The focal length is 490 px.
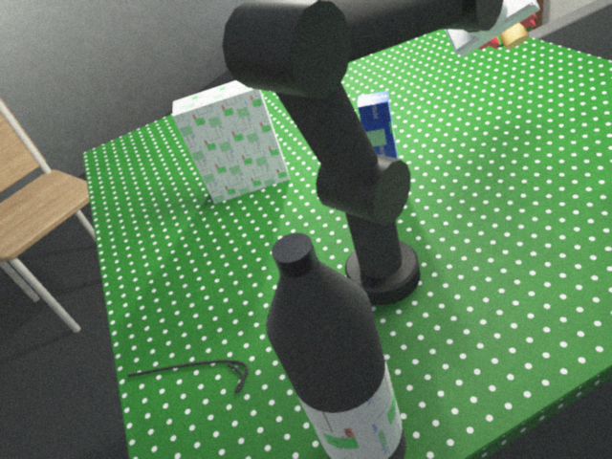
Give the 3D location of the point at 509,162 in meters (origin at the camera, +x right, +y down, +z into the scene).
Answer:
(0.350, -0.116, 0.842)

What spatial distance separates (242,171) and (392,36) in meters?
0.49

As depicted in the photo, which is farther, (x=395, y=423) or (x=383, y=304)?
(x=383, y=304)

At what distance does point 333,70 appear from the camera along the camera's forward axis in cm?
44.0

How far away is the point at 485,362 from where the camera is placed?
1.905 feet

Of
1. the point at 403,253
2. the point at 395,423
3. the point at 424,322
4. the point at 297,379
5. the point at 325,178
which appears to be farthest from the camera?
the point at 403,253

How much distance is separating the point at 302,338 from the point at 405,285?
331 mm

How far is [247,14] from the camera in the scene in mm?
432

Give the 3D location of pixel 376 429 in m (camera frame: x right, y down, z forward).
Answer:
(0.064, 0.184, 0.448)

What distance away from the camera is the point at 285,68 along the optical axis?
0.41 metres

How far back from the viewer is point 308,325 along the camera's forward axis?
1.176 ft

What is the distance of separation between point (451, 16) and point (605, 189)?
379 mm

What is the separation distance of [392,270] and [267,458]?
11.23 inches

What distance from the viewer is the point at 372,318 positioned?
0.39 metres

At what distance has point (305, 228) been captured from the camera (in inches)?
33.45

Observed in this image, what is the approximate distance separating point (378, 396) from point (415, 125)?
0.70m

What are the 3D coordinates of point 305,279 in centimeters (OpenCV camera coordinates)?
(0.0, 3.6, 34.9)

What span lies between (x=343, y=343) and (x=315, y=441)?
0.26m

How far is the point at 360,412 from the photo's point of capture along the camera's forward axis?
16.54 inches

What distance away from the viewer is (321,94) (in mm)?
437

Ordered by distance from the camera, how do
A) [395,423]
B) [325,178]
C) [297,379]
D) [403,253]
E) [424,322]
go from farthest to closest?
1. [403,253]
2. [424,322]
3. [325,178]
4. [395,423]
5. [297,379]

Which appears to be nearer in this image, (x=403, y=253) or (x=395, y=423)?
(x=395, y=423)

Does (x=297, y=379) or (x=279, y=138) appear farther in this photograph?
(x=279, y=138)
